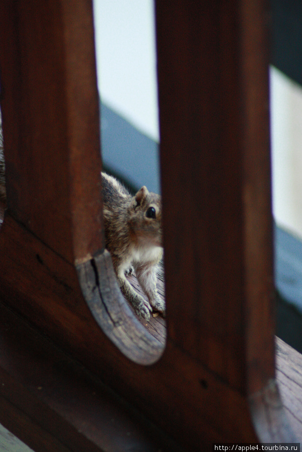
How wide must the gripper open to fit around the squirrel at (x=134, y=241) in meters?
About 0.041 m.
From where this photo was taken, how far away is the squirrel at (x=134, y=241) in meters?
Estimated at 0.571 m.
